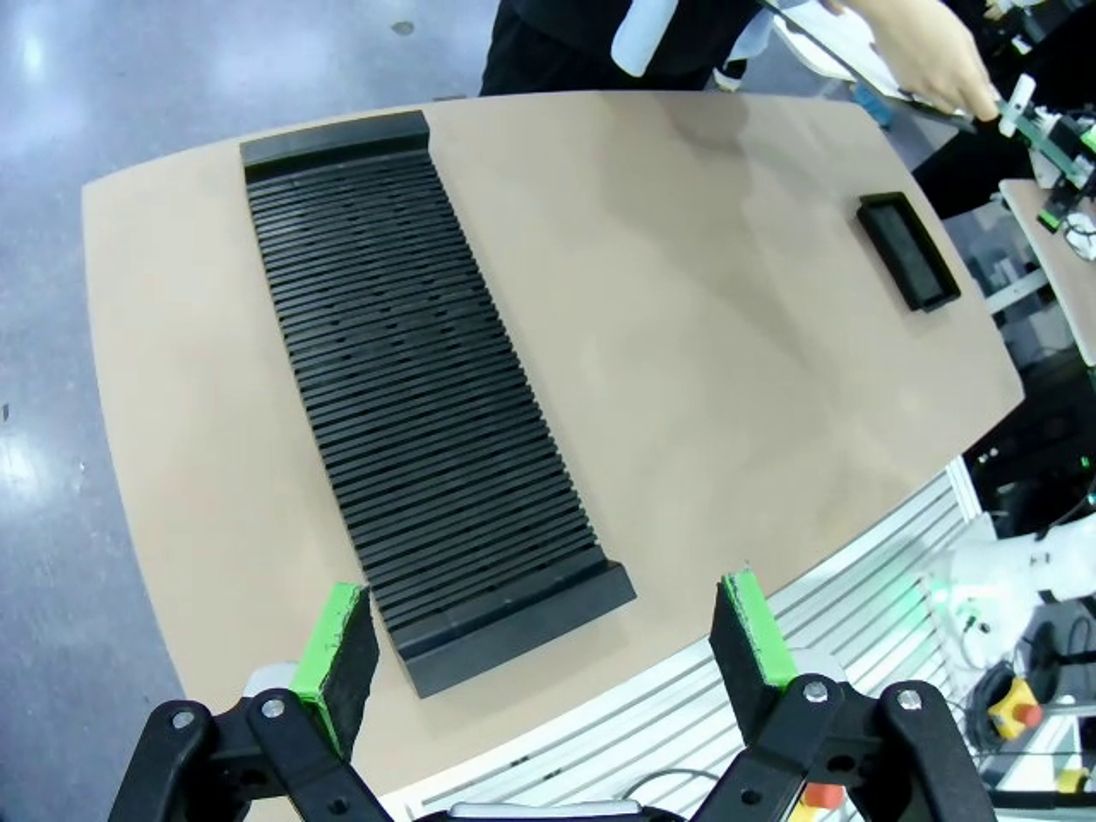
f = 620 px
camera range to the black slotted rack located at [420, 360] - 49 cm
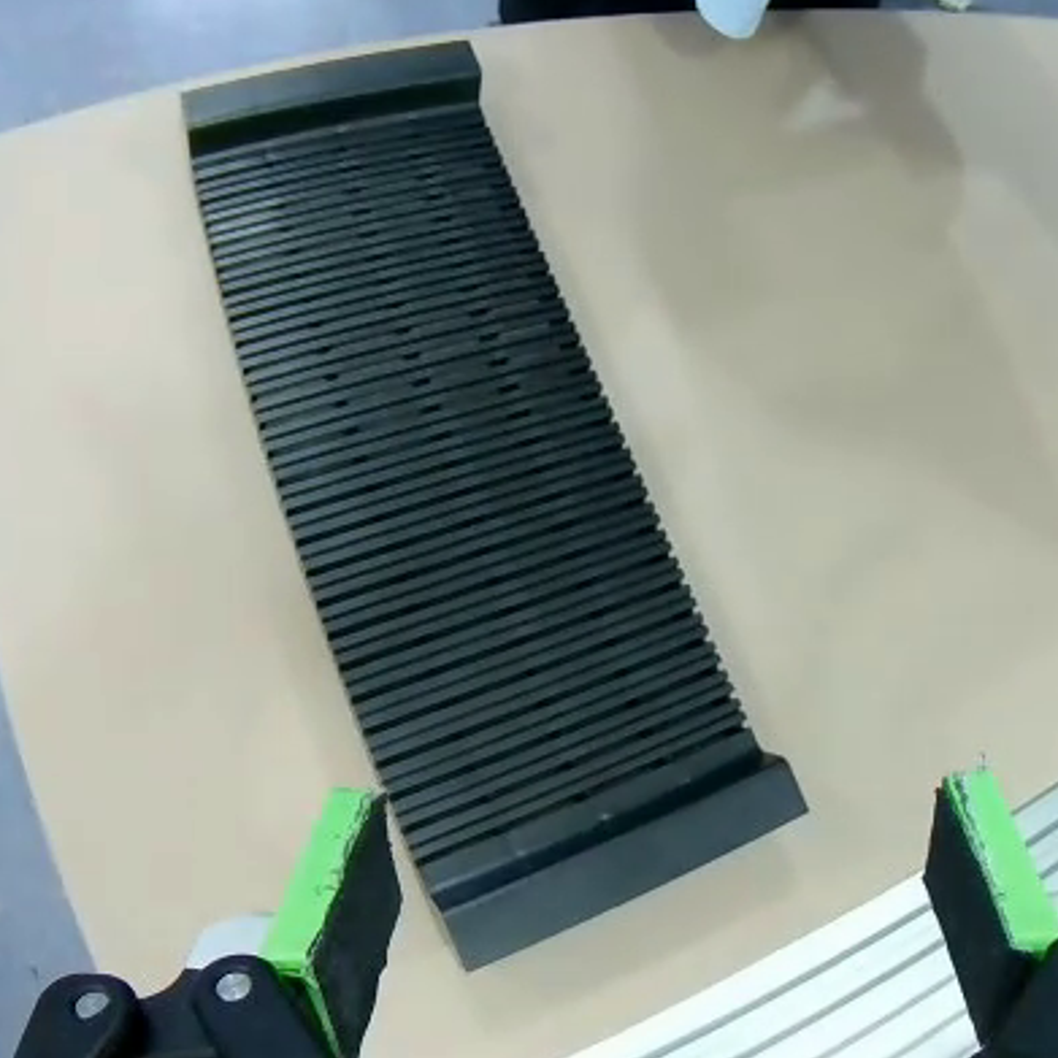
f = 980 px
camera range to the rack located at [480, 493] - 48 cm
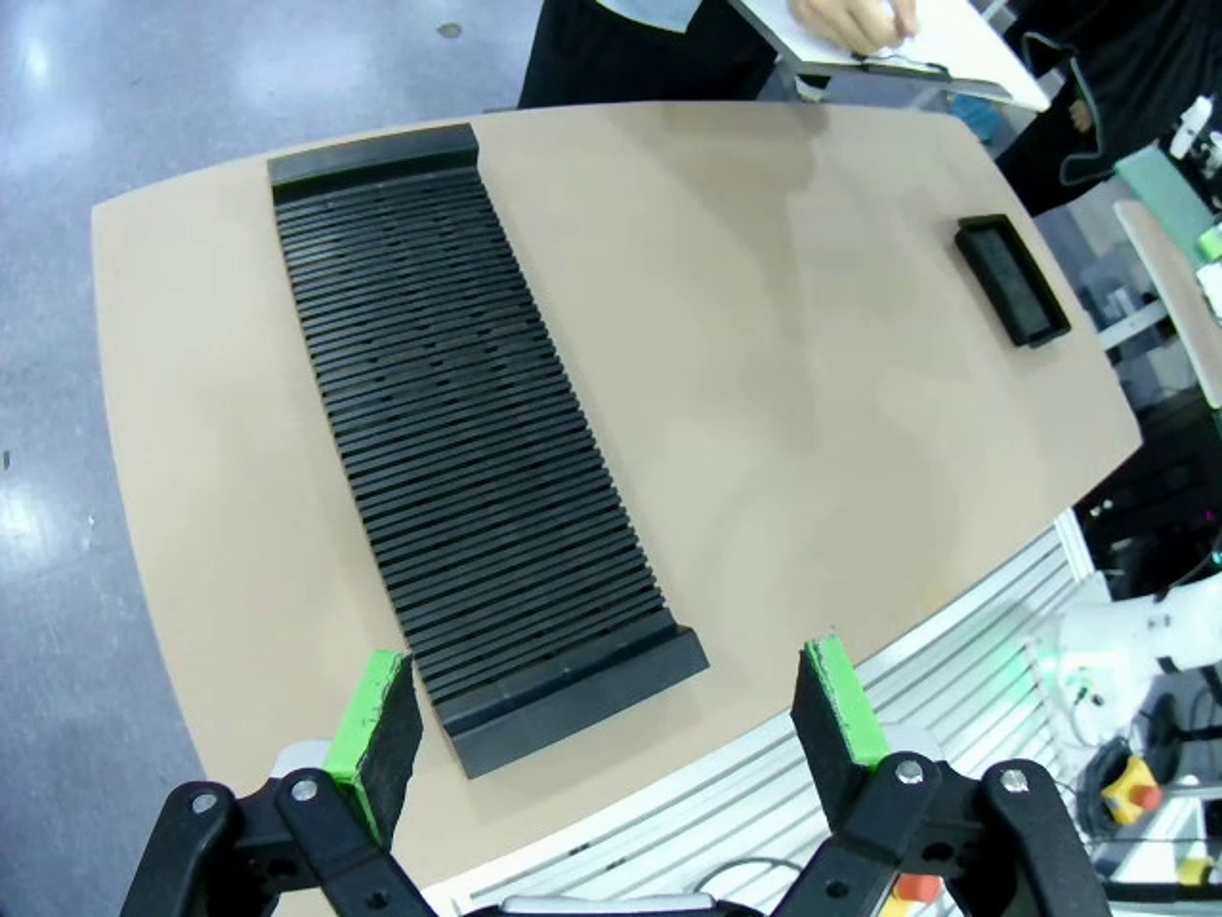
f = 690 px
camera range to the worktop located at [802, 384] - 62 cm
